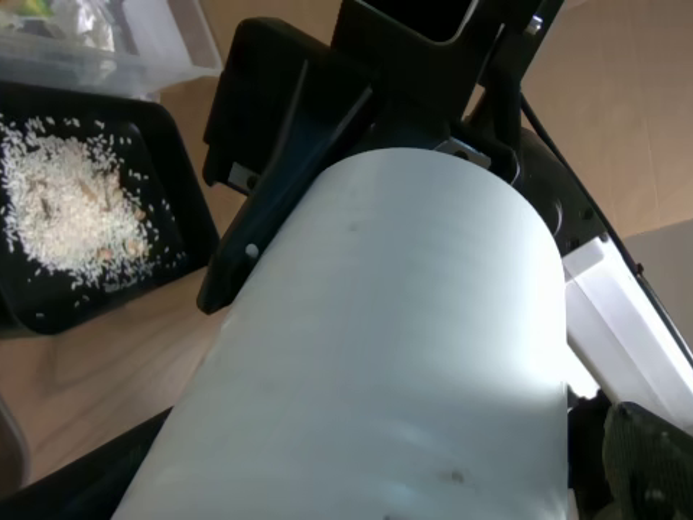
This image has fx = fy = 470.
[request] Which way is the black tray at (51, 309) from the fingertips, left or right, and how far in cm? Roughly is fine. Spell it out.
[reply] twenty-nine centimetres to the left
[request] Depth estimate for the black tray at (51, 309), please. In cm, please. Roughly is fine. Spell it out.
[reply] thirty-seven centimetres
